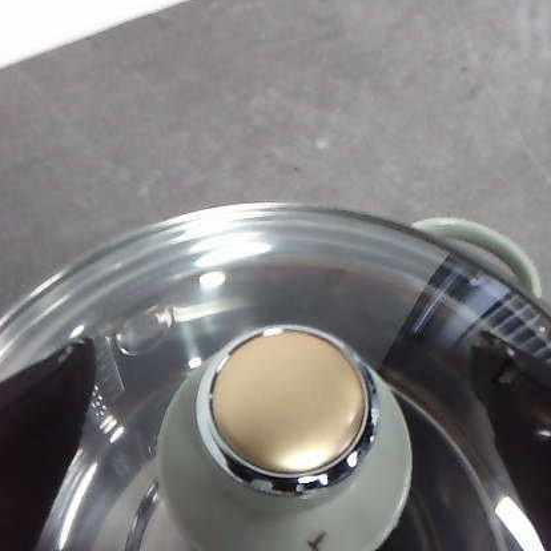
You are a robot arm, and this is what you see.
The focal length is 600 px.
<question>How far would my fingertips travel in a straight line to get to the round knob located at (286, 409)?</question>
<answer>2.8 centimetres</answer>
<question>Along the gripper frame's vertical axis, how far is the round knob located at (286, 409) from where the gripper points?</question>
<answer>down: 2.5 centimetres</answer>
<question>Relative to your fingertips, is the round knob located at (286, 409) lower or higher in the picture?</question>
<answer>lower</answer>
